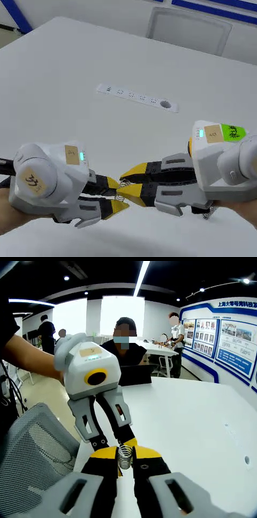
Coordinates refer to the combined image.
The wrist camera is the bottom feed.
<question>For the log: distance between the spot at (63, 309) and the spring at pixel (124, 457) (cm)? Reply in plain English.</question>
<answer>Straight-line distance, the spot at (63, 309) to the spring at pixel (124, 457): 565.4 cm.</answer>
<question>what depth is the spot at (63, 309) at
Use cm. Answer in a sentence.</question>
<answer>The range from the camera to the spot at (63, 309) is 341.7 cm.</answer>
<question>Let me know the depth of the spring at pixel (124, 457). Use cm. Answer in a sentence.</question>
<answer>The spring at pixel (124, 457) has a depth from the camera of 10.2 cm.</answer>
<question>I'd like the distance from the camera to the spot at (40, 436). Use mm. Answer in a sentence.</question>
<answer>The spot at (40, 436) sits 186 mm from the camera.</answer>
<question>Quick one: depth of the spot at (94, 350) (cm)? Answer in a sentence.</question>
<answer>The camera sees the spot at (94, 350) at a depth of 12.3 cm.</answer>
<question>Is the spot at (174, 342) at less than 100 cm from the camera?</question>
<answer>No.</answer>
